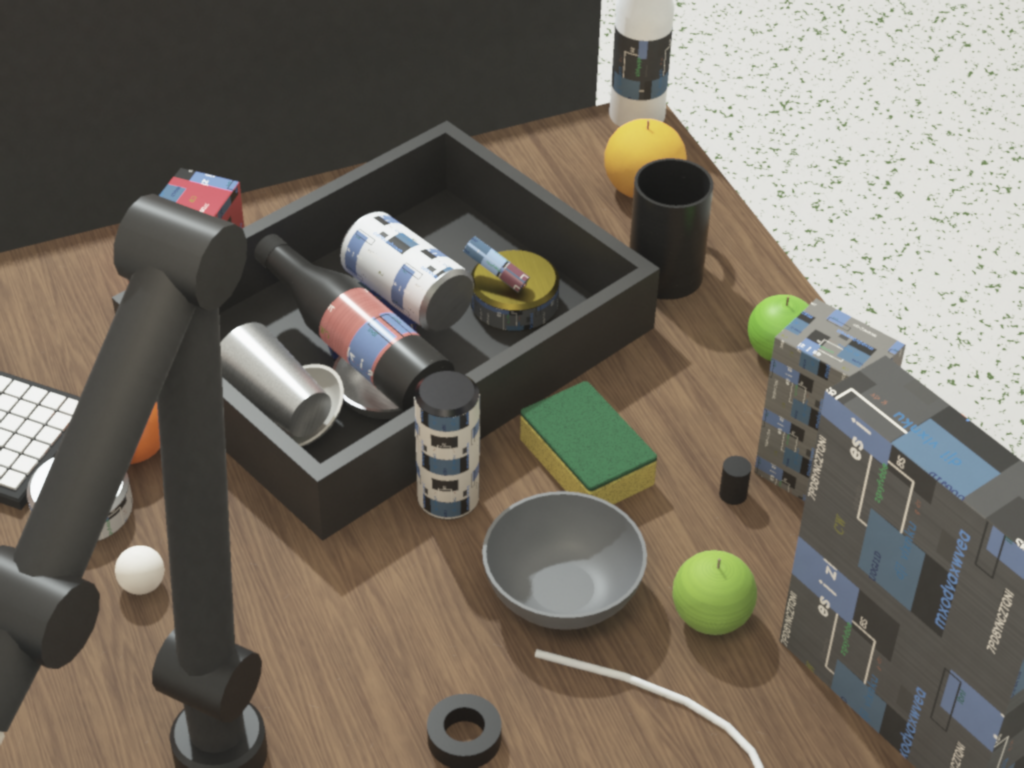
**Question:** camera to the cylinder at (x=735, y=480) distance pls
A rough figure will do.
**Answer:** 1.6 metres.

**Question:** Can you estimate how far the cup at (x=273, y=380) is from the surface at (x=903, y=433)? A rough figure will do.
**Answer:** 0.6 metres.

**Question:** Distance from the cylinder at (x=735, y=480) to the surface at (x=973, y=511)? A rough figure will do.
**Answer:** 0.4 metres.

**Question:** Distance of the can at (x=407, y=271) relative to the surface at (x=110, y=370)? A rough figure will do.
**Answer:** 0.6 metres.

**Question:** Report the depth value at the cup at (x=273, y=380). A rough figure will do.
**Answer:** 1.6 metres.

